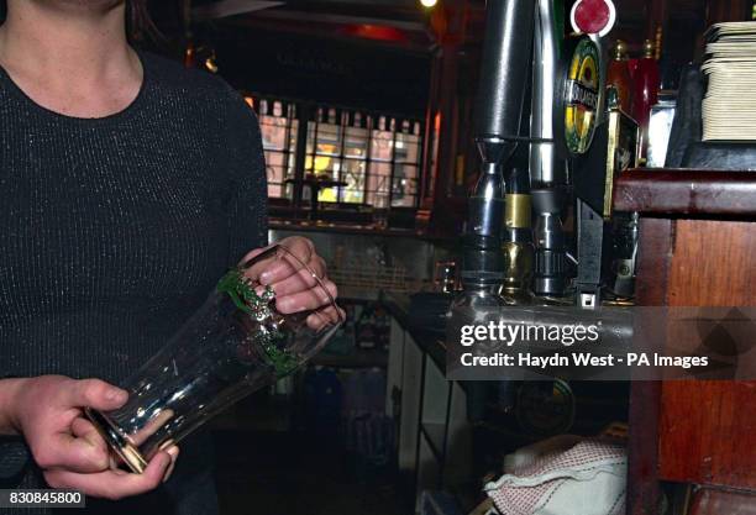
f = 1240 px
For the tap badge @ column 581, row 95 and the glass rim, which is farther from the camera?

Of the tap badge @ column 581, row 95 and the glass rim, the camera is farther from the tap badge.

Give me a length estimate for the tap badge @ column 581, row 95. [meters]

The true length of the tap badge @ column 581, row 95, not its pixel size, is 0.110 m.

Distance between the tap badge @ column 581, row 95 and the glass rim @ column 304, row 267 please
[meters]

The segment joining the tap badge @ column 581, row 95 and the glass rim @ column 304, row 267 has a length of 0.368 m.

